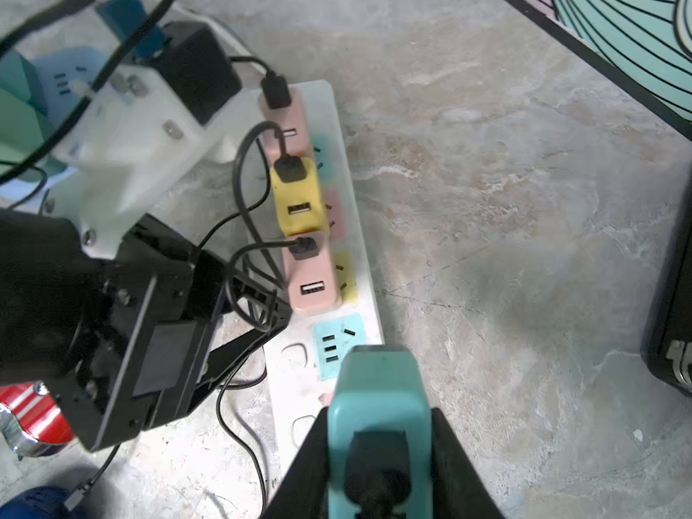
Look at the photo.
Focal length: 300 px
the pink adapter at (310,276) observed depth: 0.17 meters.
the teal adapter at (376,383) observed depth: 0.08 meters.
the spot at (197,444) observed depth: 0.22 meters.
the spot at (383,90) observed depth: 0.27 meters.
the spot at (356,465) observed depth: 0.07 meters.
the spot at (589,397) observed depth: 0.23 meters.
